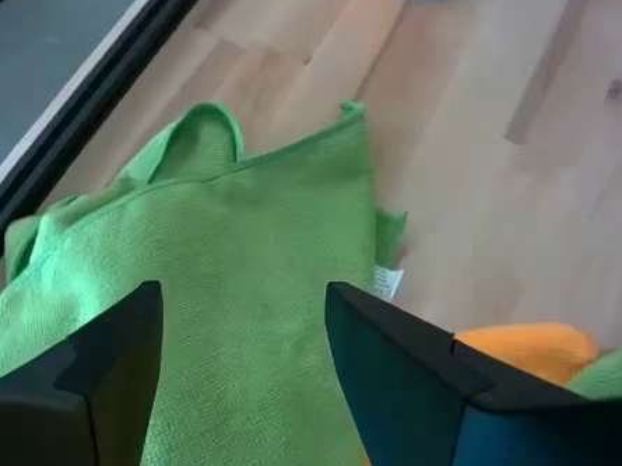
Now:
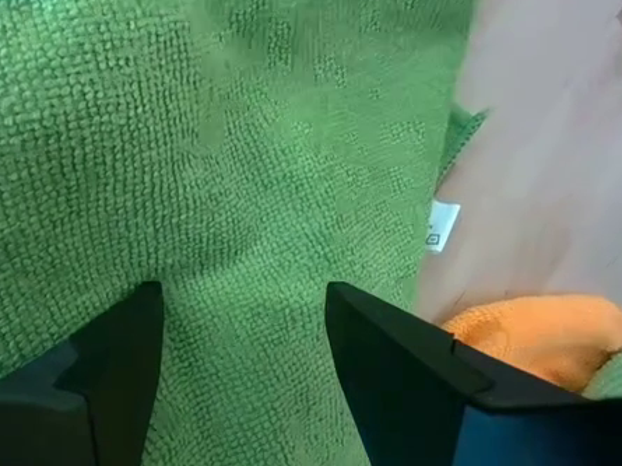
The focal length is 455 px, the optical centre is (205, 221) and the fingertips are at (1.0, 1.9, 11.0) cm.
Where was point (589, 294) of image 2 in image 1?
[549, 321]
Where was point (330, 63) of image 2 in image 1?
[281, 205]
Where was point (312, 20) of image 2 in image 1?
[264, 187]
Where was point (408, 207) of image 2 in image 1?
[354, 274]
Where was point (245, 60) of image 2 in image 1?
[230, 212]
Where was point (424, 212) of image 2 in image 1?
[367, 275]
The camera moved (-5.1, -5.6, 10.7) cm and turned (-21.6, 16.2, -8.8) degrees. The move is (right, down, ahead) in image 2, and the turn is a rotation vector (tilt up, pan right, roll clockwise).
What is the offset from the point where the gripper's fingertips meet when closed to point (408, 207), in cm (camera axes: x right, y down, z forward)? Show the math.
In image 1: (354, 274)
Lens distortion: small
Corrected for the turn = (354, 274) rotated by (21.6, -16.2, 8.8) degrees = (225, 113)
Shift in x = 225 - 408 = -183 px
Pixels from centre = 225 - 205 = 20 px
Depth = (focal length × move right - pixels from centre × move ahead) / shift = (455 × (-5.1) - 20 × 10.7) / (-183) = (-2320.5 - 214) / (-183) = -2534.5 / (-183) = 13.8 cm
Right of the camera = (x - centre x) × depth / focal length = (408 - 205) × 13.8 / 455 = 6.2 cm
Down from the camera = (y - centre y) × depth / focal length = (207 - 221) × 13.8 / 455 = -0.4 cm
From the fingertips = (right, down, depth) - fingertips = (6.2, -0.4, 13.8) - (1.0, 1.9, 11.0) = (5.2, -2.3, 2.8) cm
Between the fingers? no
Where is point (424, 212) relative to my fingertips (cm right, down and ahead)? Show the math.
In image 1: (367, 275)
Lens distortion: small
Corrected for the turn = (367, 275) rotated by (21.6, -16.2, 8.8) degrees = (236, 116)
Shift in x = 236 - 424 = -188 px
Pixels from centre = 236 - 205 = 31 px
Depth = (focal length × move right - pixels from centre × move ahead) / shift = (455 × (-5.1) - 31 × 10.7) / (-188) = (-2320.5 - 331.7) / (-188) = -2652.2 / (-188) = 14.1 cm
Right of the camera = (x - centre x) × depth / focal length = (424 - 205) × 14.1 / 455 = 6.8 cm
Down from the camera = (y - centre y) × depth / focal length = (212 - 221) × 14.1 / 455 = -0.3 cm
From the fingertips = (right, down, depth) - fingertips = (6.8, -0.3, 14.1) - (1.0, 1.9, 11.0) = (5.8, -2.2, 3.1) cm
Between the fingers? no
